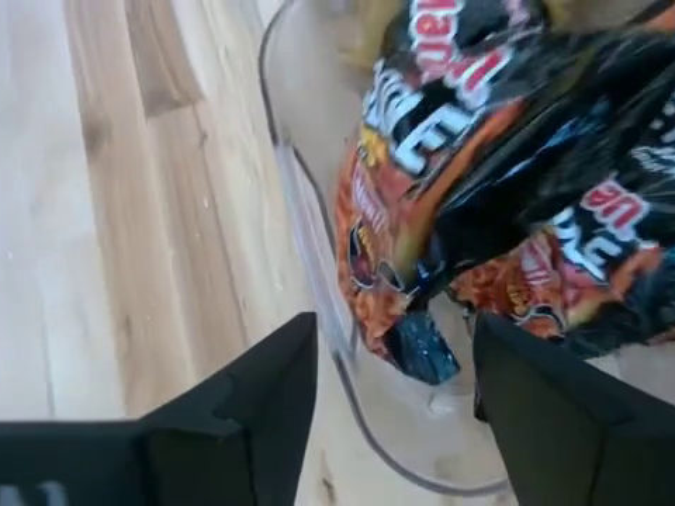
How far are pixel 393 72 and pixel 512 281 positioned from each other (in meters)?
0.091

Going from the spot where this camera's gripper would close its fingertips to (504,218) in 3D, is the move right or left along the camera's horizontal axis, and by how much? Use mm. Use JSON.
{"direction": "right", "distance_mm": 27}

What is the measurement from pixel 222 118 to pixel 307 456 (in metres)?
0.199

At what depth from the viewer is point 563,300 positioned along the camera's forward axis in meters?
0.159

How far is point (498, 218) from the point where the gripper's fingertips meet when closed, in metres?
0.038

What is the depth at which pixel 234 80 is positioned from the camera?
0.282 meters

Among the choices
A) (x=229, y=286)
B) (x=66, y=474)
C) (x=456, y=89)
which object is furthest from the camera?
(x=229, y=286)

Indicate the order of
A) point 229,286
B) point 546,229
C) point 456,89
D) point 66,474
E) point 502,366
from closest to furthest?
point 66,474, point 502,366, point 456,89, point 546,229, point 229,286

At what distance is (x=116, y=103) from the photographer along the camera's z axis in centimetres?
29.6

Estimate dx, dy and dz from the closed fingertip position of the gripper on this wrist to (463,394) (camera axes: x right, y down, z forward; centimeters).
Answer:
(4.7, 5.1, 11.3)

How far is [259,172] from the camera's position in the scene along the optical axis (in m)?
0.268

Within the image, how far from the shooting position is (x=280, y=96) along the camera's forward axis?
10.80 inches

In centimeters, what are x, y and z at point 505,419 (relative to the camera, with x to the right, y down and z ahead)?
(3.2, 3.2, 8.5)

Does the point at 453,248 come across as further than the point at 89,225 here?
No

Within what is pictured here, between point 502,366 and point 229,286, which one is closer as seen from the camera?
point 502,366

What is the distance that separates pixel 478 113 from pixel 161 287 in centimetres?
21.6

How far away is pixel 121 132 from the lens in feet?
0.954

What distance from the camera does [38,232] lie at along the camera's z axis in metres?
0.289

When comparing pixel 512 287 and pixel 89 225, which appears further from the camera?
pixel 89 225

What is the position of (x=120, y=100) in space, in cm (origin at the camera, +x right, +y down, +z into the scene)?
(-13.9, -9.8, 29.5)

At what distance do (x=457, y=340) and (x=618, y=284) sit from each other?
0.090 meters

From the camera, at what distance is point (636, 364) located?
207mm

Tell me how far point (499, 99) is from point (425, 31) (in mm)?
47

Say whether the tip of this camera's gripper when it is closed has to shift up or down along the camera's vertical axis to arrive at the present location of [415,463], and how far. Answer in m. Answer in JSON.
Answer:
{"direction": "down", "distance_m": 0.085}

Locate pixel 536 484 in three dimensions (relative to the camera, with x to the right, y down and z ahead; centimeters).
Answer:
(3.3, 3.9, 7.4)

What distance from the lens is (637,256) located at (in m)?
0.146

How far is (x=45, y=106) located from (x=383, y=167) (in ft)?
0.944
